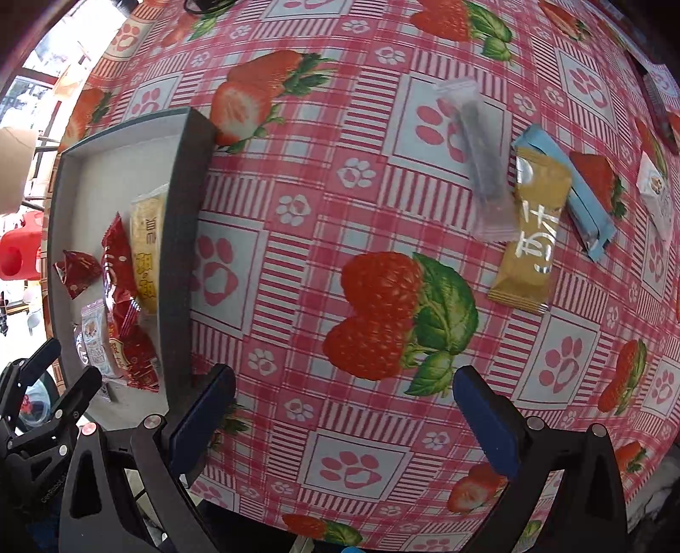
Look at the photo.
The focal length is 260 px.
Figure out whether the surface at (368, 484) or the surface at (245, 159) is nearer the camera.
The surface at (245, 159)
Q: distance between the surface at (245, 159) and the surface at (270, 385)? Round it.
14 centimetres
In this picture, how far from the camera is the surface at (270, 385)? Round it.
16 centimetres
